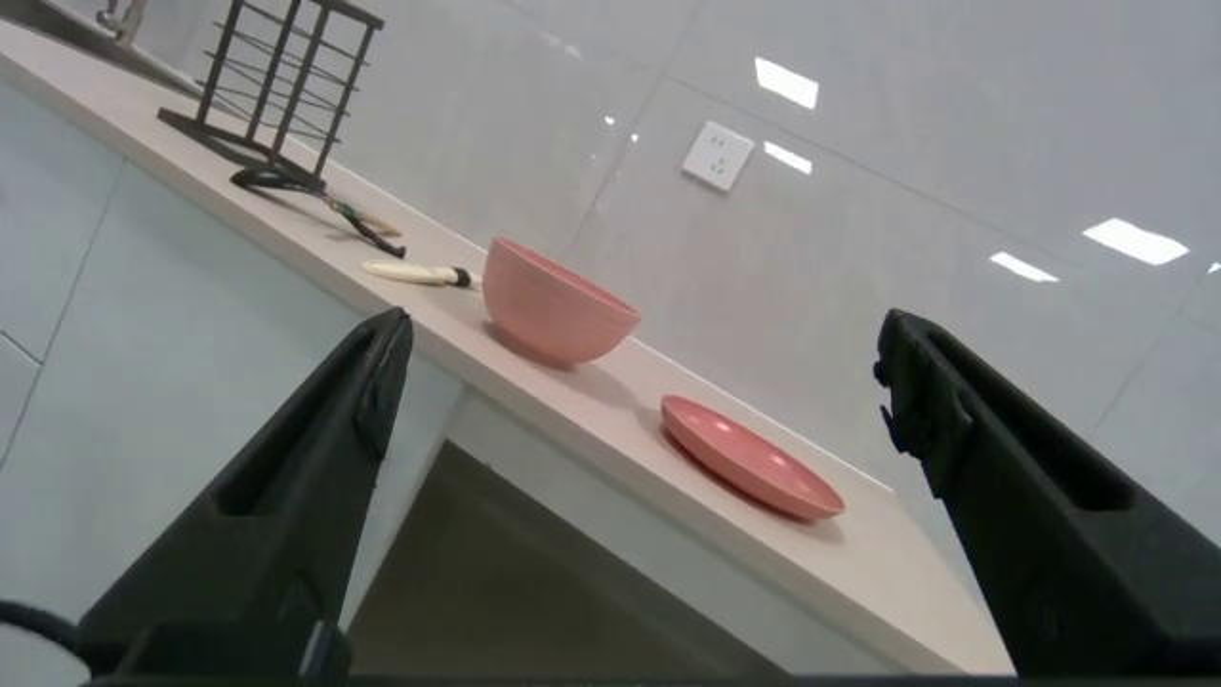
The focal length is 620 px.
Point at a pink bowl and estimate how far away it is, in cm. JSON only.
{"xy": [561, 321], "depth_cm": 47.7}
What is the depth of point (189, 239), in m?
0.523
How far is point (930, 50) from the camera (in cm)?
83.5
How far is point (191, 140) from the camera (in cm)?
64.8
